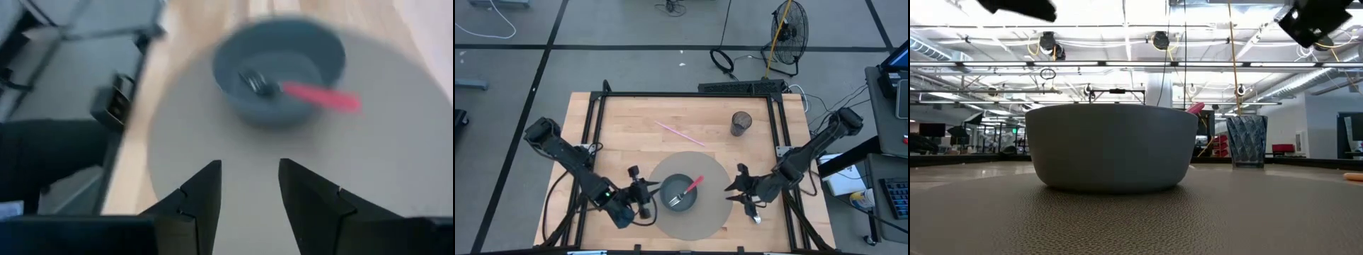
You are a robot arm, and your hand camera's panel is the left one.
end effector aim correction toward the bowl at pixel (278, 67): 7cm to the right, 2cm up.
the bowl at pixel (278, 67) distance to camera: 35cm.
